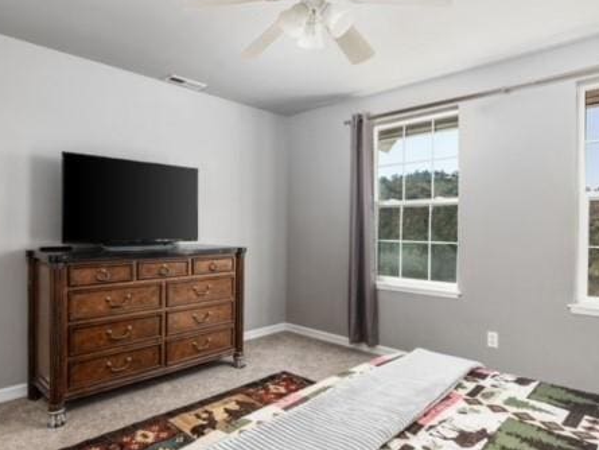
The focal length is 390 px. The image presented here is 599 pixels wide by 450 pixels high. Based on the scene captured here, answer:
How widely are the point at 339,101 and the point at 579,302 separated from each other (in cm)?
272

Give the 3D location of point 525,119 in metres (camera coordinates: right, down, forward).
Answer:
(1.67, -0.78, 3.00)

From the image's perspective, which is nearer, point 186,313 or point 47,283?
point 47,283

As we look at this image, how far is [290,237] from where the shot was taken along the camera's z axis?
15.3 feet

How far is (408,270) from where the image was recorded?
3.77m

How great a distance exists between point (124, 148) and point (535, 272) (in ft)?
11.0

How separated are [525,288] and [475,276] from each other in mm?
356

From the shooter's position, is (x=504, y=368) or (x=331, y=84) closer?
(x=504, y=368)

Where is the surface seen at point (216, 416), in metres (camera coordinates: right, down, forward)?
(-0.53, 1.22, 2.49)

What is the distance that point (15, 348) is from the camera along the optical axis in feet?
8.91

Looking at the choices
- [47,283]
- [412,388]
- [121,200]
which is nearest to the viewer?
[412,388]

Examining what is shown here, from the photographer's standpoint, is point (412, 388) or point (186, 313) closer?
point (412, 388)

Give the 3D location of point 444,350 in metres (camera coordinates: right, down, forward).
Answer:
(1.22, 1.06, 3.39)

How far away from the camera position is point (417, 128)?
3720 millimetres

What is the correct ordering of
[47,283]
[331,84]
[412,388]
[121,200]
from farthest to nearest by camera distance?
[331,84] > [121,200] > [47,283] > [412,388]

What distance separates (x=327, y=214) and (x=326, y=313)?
1.06 meters

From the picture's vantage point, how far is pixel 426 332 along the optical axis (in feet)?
11.5

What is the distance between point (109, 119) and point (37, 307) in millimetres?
1554

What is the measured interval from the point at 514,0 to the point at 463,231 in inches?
65.9

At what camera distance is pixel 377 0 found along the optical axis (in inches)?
64.4

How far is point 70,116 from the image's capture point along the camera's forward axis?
2961 mm

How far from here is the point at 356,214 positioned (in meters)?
3.85

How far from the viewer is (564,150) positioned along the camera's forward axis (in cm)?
283
